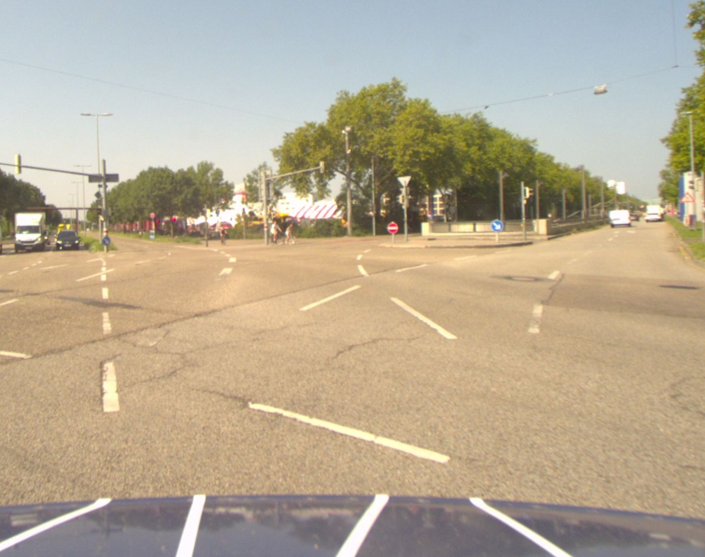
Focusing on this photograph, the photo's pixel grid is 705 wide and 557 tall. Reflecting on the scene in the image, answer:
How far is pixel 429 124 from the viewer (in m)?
57.9

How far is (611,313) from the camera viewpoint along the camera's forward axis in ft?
33.1

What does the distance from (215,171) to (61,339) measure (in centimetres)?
6283

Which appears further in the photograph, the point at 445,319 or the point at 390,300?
the point at 390,300

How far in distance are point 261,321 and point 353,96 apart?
192 feet

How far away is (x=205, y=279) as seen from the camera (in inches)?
505

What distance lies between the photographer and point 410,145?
189 feet

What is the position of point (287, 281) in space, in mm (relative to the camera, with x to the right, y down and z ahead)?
(-1610, 85, 12728)

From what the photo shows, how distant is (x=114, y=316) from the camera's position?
8.29 m

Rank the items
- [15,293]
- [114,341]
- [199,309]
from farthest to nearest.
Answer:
1. [15,293]
2. [199,309]
3. [114,341]

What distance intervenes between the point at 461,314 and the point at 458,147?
63048 mm

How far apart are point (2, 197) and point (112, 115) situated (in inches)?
1774

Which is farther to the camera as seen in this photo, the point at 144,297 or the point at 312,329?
the point at 144,297

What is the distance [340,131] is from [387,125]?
750 centimetres

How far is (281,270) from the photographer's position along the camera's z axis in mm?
15222

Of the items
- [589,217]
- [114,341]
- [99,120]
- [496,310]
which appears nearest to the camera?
[114,341]

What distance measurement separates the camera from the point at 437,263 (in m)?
19.0

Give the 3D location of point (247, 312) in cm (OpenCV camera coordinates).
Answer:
(-179, 58, 897)

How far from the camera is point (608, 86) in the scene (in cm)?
3304

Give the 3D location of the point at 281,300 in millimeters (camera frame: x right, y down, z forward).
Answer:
(-1382, 410, 10134)

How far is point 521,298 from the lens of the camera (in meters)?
11.5

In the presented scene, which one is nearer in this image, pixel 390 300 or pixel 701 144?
pixel 390 300

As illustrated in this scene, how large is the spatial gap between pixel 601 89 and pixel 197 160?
4509 cm
